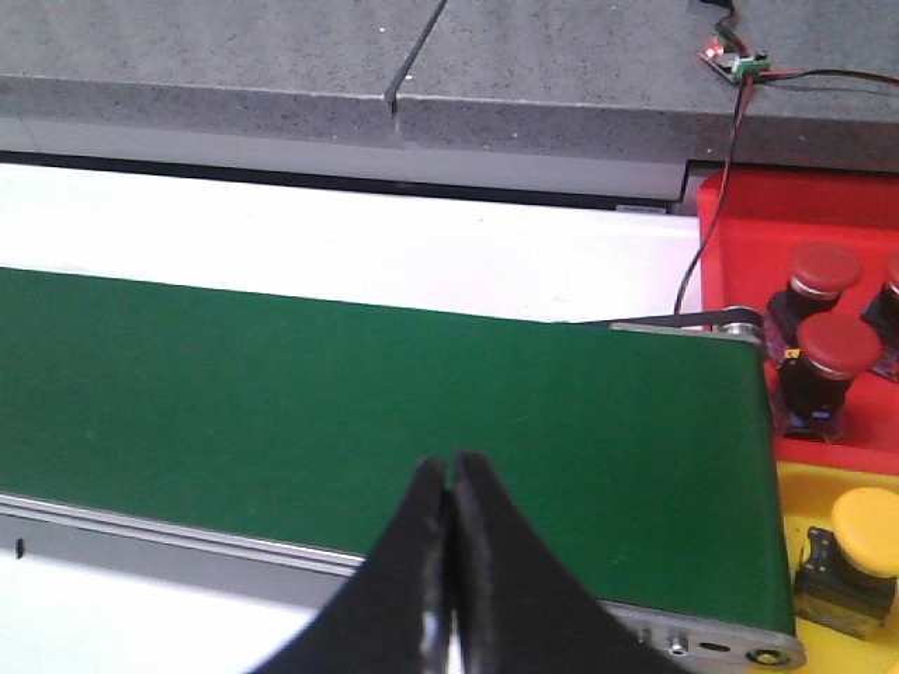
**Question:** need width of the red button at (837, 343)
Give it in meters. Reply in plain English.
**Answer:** Edge to edge, the red button at (837, 343) spans 0.035 m.

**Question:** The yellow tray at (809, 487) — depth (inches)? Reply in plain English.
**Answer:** Looking through the camera, the yellow tray at (809, 487) is about 14.0 in away.

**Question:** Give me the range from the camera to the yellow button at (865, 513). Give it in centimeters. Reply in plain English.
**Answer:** The distance between the lens and the yellow button at (865, 513) is 28.5 cm.

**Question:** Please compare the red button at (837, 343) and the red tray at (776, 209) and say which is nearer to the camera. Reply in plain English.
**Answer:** The red button at (837, 343) and the red tray at (776, 209) differ in depth, and the closer of them is the red button.

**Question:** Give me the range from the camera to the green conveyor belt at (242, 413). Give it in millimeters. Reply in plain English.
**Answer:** The green conveyor belt at (242, 413) appears at a camera distance of 356 mm.

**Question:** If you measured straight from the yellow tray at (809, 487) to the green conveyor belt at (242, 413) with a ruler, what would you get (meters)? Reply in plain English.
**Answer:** From the yellow tray at (809, 487) to the green conveyor belt at (242, 413) it is 0.292 m.

